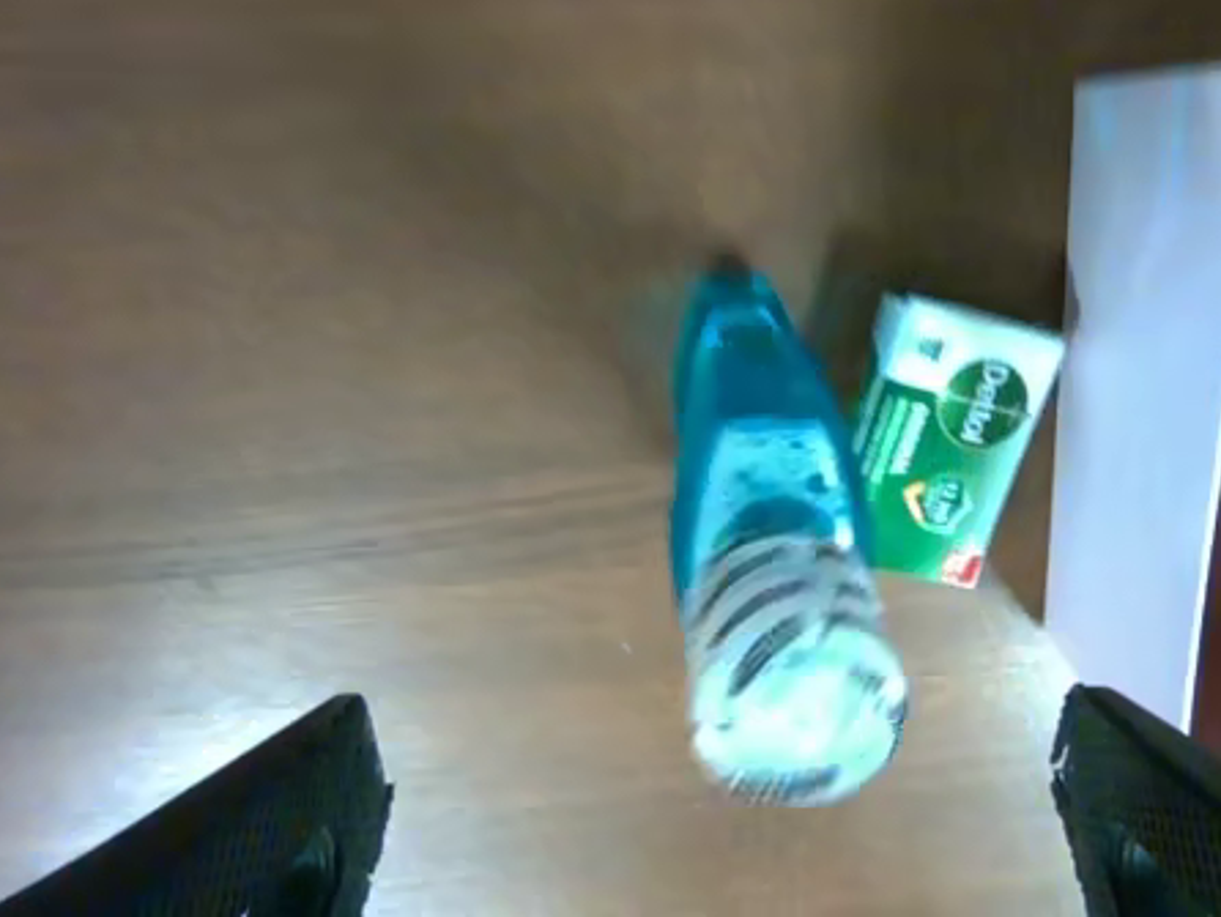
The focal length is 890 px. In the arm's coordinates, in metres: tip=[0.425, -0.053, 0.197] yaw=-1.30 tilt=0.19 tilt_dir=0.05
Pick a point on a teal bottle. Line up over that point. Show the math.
Teal bottle: at (770, 576)
Where the gripper would land: (713, 536)
Error right in the picture ≈ 0.009 m
Error up in the picture ≈ -0.001 m
Picture right, in the arm's axes = (cos(yaw), sin(yaw)) = (cos(-1.30), sin(-1.30)) = (0.267, -0.964)
Picture up, in the arm's axes = (-sin(yaw), cos(yaw)) = (0.964, 0.267)
Move = error right × picture right + error up × picture up = 0.009 × (0.267, -0.964) + (-0.001) × (0.964, 0.267) = (0.001, -0.009) m
Goal = tip + move = (0.425, -0.053) + (0.001, -0.009) = (0.426, -0.062) m
Distance to move = √(0.001² + (-0.009)²) = 0.009 m
Lined up before moving (within 0.02 m)? 0.009 < 0.02, so yes
